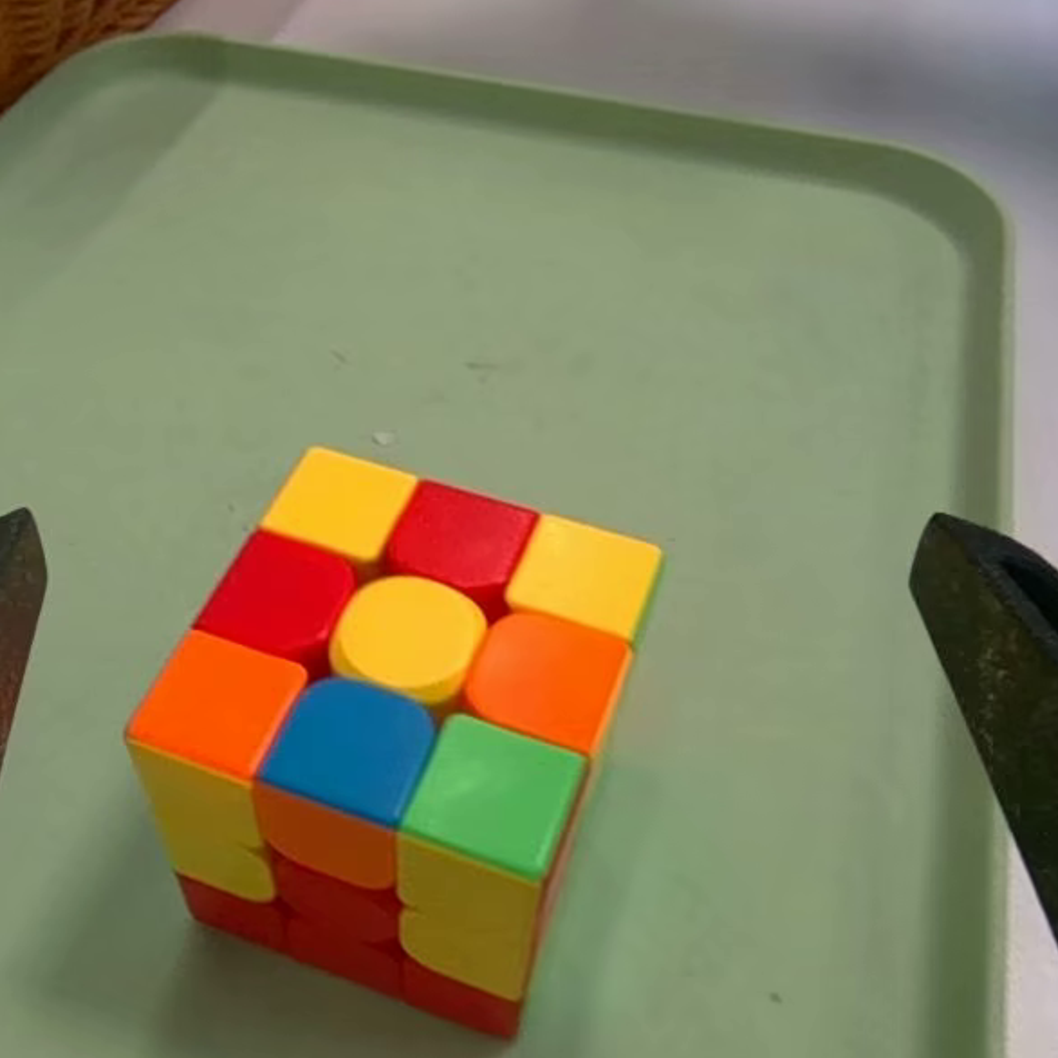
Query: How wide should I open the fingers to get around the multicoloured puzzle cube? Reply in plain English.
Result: About 5.5cm across.
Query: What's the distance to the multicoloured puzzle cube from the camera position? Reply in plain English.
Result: 14.4cm.
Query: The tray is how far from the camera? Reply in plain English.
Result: It's 28.7cm away.
